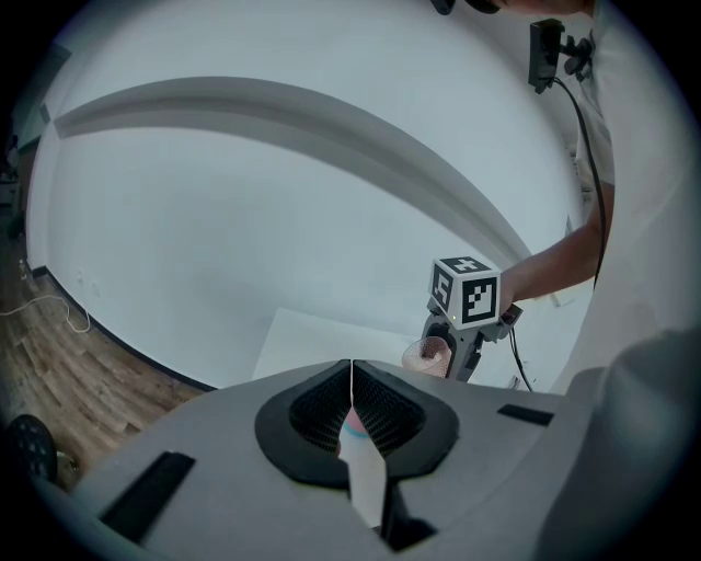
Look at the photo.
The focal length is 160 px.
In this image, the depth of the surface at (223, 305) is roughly 573 millimetres.
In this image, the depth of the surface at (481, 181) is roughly 505 millimetres.
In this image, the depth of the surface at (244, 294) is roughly 581 millimetres.
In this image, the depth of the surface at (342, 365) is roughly 98 millimetres.
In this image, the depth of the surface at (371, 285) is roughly 682 millimetres.
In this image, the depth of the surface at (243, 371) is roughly 661 millimetres.
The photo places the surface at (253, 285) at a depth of 581 millimetres.
